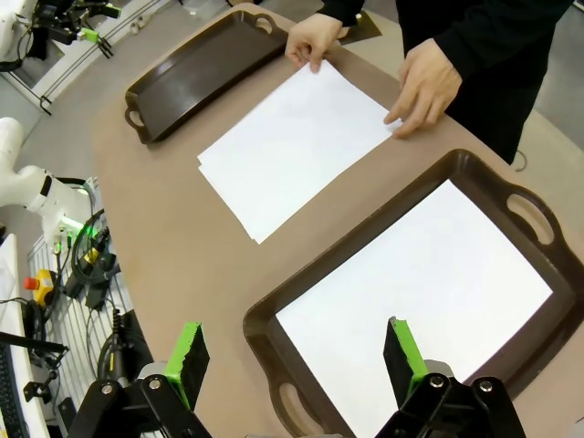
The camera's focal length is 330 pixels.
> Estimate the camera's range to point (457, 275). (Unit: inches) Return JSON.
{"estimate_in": 14.6}
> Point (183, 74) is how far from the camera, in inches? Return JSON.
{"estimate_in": 28.2}
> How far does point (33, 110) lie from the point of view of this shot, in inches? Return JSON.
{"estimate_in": 118.3}
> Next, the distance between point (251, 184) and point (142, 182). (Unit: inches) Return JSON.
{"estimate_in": 10.0}
